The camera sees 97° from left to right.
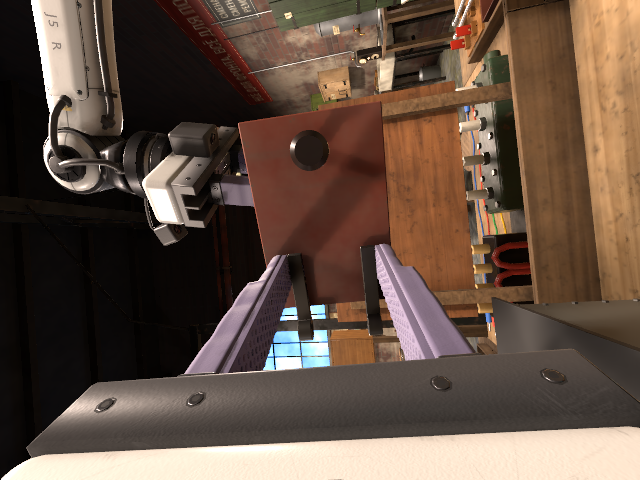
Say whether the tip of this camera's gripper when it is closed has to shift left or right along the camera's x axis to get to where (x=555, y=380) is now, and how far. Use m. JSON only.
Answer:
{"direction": "right", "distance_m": 0.042}

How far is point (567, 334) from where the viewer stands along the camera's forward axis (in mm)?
205

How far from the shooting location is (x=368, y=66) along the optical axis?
4.032 metres

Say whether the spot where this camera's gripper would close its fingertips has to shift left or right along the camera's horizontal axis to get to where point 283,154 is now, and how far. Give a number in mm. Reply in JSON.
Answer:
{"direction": "left", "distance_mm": 33}

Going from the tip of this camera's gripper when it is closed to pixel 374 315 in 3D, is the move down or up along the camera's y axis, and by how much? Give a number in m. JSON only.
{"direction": "down", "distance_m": 0.037}

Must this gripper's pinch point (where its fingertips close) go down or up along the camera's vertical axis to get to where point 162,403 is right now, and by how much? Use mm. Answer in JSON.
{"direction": "down", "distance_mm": 22}

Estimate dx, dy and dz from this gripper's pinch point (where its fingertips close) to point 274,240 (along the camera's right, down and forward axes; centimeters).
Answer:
(-4.2, -1.8, -0.3)

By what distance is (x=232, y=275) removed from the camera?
550.4 centimetres

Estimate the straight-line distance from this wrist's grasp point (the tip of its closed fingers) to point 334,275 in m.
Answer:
0.008

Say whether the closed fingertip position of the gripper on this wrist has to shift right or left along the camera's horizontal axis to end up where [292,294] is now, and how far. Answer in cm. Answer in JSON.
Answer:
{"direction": "left", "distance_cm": 3.0}

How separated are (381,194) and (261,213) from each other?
0.274 ft

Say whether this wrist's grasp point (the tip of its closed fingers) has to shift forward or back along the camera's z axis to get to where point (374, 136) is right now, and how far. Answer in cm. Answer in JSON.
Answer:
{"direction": "back", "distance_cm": 2.6}

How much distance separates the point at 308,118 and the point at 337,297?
0.127 metres

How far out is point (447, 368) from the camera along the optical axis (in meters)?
0.069

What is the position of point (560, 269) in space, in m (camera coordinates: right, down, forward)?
(0.391, 0.048, 0.463)

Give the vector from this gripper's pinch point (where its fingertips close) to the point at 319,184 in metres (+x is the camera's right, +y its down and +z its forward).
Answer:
(-0.009, -0.056, -0.016)

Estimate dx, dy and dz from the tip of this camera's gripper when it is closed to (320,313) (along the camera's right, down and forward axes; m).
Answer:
(0.000, 1.328, 5.008)

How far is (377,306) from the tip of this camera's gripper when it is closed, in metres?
0.045

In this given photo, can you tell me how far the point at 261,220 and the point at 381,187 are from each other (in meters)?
0.086

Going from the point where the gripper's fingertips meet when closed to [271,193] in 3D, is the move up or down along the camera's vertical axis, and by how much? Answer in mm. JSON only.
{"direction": "up", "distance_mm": 50}
